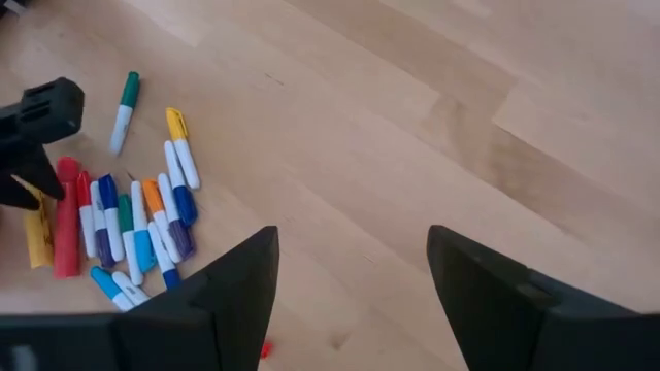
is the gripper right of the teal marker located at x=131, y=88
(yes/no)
yes
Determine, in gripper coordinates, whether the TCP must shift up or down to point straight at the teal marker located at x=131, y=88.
up
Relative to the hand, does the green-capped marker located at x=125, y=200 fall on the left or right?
left
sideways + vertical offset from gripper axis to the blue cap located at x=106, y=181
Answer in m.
0.232 m to the left, then 0.057 m down
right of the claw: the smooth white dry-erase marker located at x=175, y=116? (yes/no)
no
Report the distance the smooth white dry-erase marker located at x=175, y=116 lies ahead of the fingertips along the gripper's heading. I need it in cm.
23.7 cm
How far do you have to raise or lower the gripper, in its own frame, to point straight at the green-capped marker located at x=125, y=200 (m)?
0.072 m down
